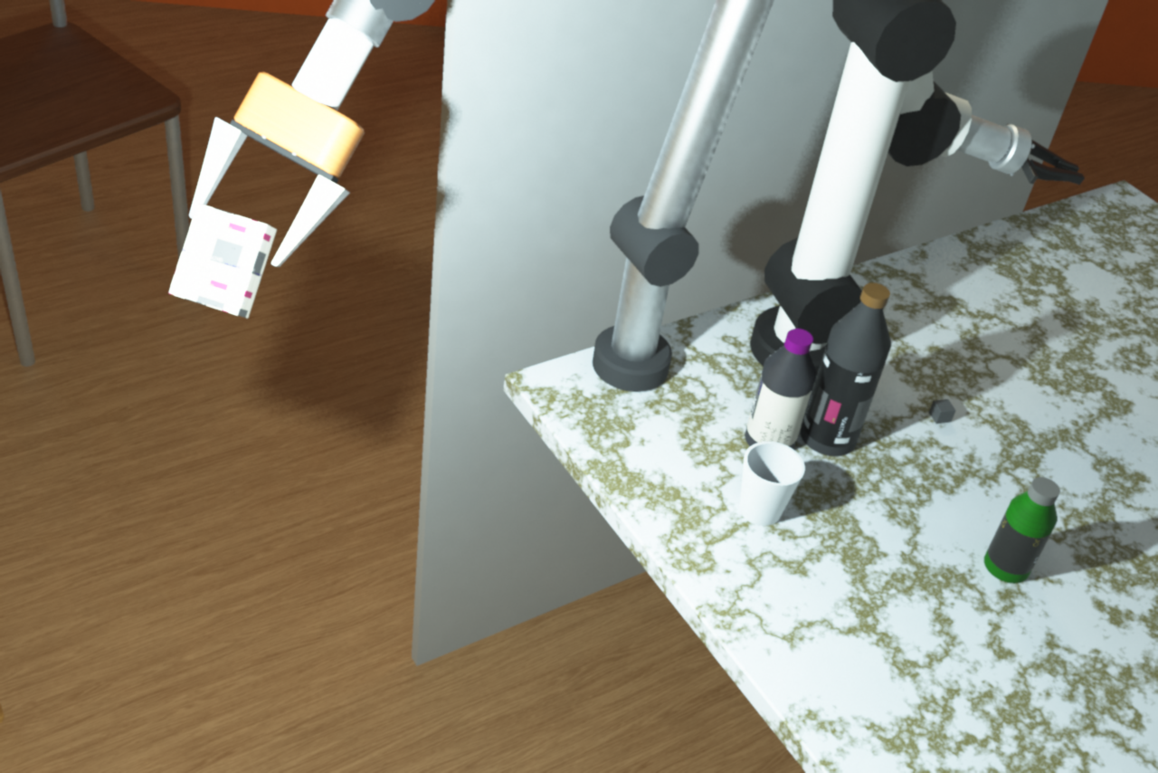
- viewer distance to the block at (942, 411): 166 centimetres
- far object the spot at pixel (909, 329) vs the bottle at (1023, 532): the spot at pixel (909, 329)
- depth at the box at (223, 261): 126 centimetres
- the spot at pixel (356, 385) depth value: 276 centimetres
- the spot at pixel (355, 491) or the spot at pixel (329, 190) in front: the spot at pixel (329, 190)
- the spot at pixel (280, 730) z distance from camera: 214 centimetres
